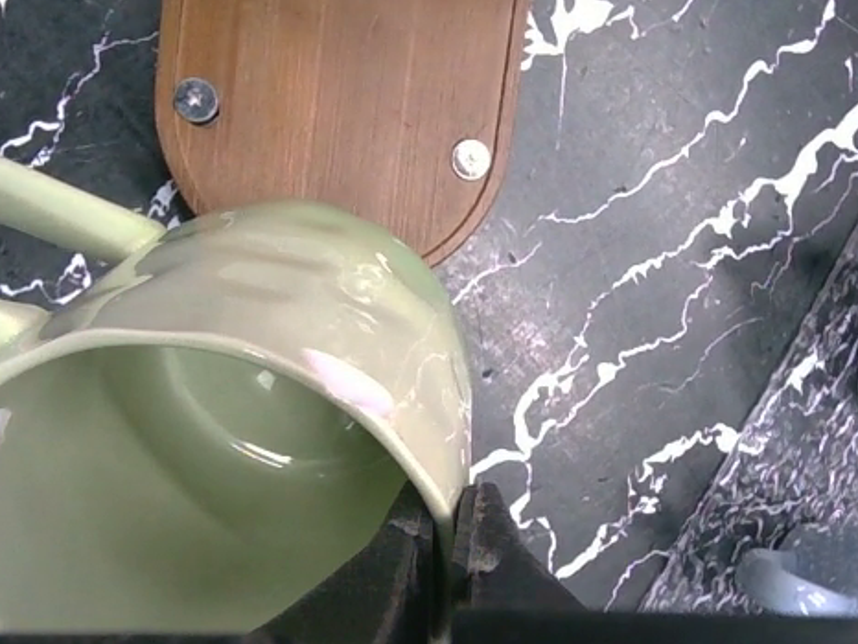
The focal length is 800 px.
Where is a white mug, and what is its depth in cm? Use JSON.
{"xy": [857, 573], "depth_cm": 25.2}
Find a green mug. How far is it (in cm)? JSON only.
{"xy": [190, 429], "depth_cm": 18.5}
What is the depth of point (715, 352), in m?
0.295
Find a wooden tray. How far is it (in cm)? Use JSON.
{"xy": [352, 48], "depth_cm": 22.6}
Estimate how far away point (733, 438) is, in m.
0.302
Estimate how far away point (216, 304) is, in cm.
11.7
